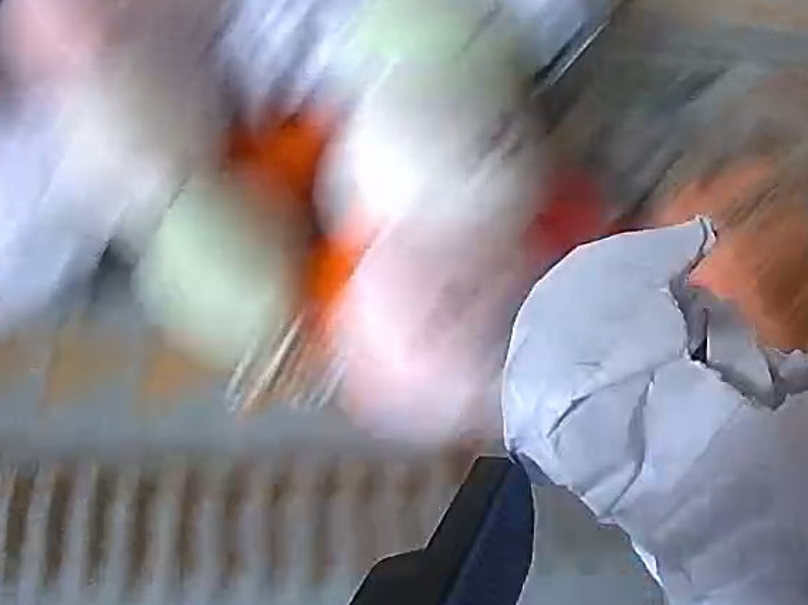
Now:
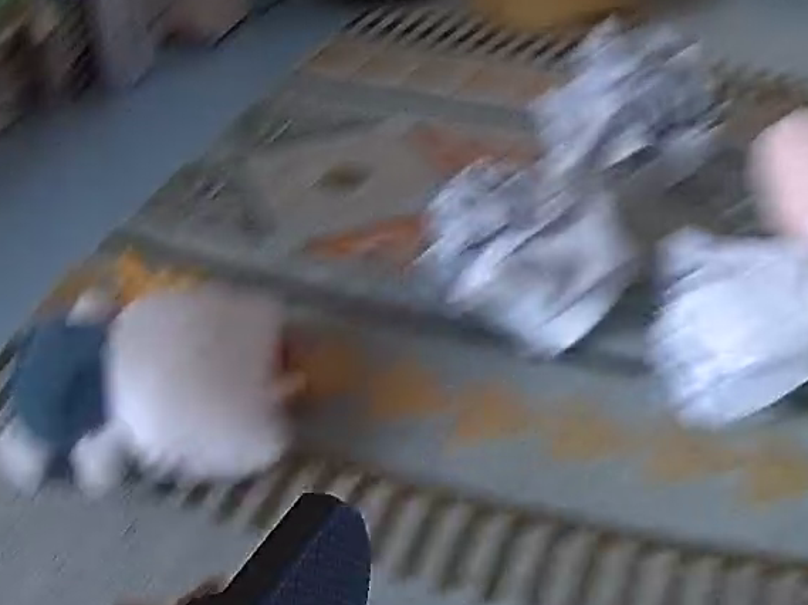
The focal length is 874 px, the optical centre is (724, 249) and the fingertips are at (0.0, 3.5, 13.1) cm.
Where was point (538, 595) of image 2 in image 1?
out of view
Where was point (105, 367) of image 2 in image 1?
out of view
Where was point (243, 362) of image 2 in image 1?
out of view
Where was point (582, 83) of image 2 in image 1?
out of view
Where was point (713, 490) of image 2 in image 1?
[16, 400]
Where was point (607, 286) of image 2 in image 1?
out of view
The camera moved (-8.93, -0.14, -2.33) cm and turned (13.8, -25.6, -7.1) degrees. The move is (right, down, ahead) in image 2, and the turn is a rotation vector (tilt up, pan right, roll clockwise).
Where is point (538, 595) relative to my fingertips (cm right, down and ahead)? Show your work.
Same point in image 1: out of view, so can't triangulate
Depth ≈ 19.1 cm
Right of the camera ≈ -4.4 cm
Down from the camera ≈ 8.1 cm
From the fingertips = (right, down, depth) − fingertips = (-4.4, 8.1, 19.1) − (0.0, 3.5, 13.1) = (-4.4, 4.6, 6.0) cm
Between the fingers? no
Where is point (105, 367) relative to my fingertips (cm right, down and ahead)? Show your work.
Same point in image 1: out of view, so can't triangulate
Depth ≈ 17.1 cm
Right of the camera ≈ -15.0 cm
Down from the camera ≈ 2.8 cm
From the fingertips = (right, down, depth) − fingertips = (-15.0, 2.8, 17.1) − (0.0, 3.5, 13.1) = (-15.0, -0.7, 4.0) cm
Between the fingers? no
